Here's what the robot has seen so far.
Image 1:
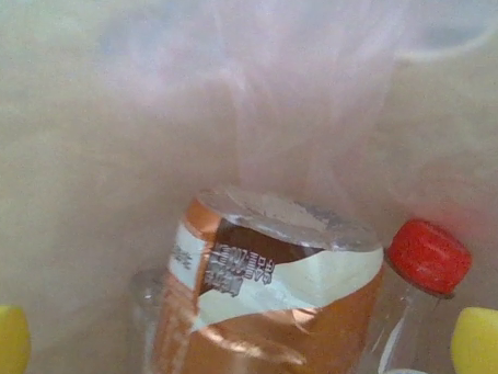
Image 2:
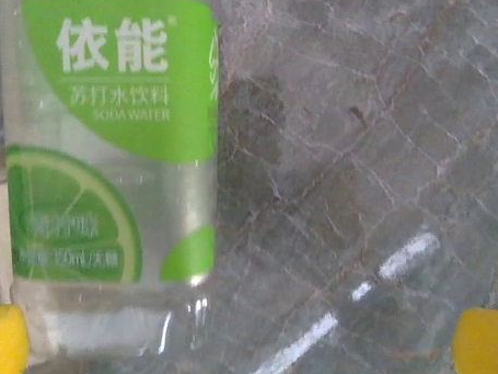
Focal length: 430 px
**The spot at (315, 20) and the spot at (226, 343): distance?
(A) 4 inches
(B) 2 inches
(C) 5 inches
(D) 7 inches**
C

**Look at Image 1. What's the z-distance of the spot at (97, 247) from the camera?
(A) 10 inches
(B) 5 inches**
B

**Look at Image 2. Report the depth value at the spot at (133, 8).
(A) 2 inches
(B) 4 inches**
B

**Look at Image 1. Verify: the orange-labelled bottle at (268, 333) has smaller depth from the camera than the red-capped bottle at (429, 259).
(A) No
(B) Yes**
B

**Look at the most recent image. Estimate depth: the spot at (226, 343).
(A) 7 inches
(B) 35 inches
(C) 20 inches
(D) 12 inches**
A

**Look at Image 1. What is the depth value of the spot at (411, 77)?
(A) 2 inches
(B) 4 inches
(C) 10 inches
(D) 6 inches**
B

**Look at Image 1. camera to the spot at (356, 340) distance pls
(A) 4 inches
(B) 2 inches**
A

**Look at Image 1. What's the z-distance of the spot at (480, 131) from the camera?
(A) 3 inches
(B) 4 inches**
B

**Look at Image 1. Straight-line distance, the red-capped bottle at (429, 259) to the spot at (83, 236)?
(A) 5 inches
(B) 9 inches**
A

